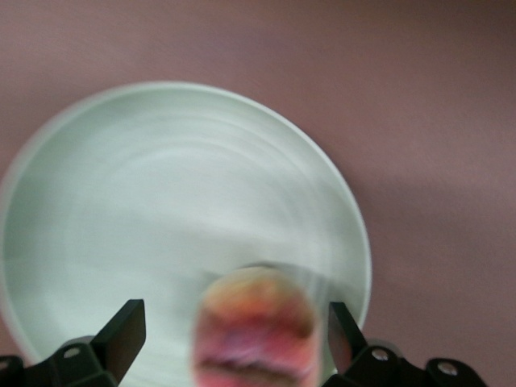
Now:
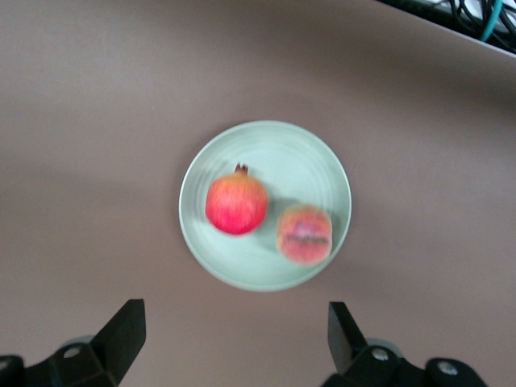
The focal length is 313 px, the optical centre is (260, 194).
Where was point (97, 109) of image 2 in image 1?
out of view
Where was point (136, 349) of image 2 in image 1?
on the gripper
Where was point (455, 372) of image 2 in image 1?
on the gripper
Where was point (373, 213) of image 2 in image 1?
[420, 285]
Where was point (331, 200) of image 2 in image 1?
[327, 259]
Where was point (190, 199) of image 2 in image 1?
[32, 251]
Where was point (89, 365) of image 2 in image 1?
on the gripper
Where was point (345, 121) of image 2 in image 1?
[360, 85]
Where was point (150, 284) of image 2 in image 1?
out of view
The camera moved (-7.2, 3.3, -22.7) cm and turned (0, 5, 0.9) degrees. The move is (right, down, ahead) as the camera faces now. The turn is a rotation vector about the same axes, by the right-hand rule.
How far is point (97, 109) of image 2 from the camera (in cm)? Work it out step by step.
Match in image 1: out of view, so can't triangulate
Depth by eye ≈ 40.0 cm
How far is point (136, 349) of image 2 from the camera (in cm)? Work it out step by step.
Match in image 1: it moves with the camera, so can't triangulate
Depth by eye ≈ 14.1 cm
